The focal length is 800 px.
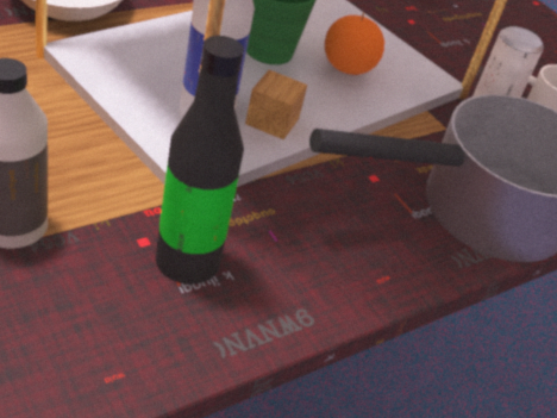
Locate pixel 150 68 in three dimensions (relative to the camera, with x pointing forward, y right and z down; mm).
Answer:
(927, -148, -162)

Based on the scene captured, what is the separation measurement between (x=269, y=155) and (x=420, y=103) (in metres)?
0.241

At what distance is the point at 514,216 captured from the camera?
2.573ft

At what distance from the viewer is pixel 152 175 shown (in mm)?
818

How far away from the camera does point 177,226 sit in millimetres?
677

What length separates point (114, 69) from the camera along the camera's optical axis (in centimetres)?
91.2

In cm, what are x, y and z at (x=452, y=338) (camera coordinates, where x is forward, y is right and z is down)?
(169.9, 37.4, 27.8)

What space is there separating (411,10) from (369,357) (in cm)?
73.6

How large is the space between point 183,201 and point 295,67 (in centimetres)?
38.6

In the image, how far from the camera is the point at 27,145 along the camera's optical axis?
2.115 feet

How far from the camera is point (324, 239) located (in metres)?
0.796

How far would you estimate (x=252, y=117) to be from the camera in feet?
2.866

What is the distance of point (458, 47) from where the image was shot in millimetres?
1145

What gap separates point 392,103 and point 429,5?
1.073 feet

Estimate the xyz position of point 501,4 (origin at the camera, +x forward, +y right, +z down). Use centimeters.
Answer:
(94.7, 26.8, -24.6)

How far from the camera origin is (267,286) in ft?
2.418
